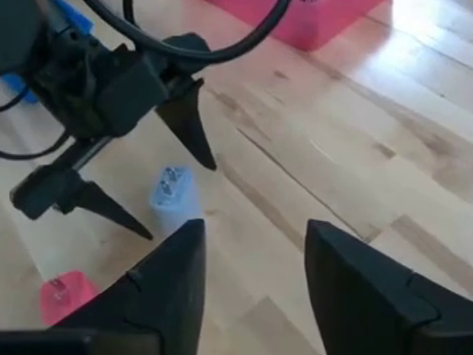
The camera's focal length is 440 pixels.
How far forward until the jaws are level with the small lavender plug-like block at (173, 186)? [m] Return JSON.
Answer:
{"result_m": 0.22}
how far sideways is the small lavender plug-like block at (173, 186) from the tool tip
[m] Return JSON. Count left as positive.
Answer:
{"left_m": 0.05}
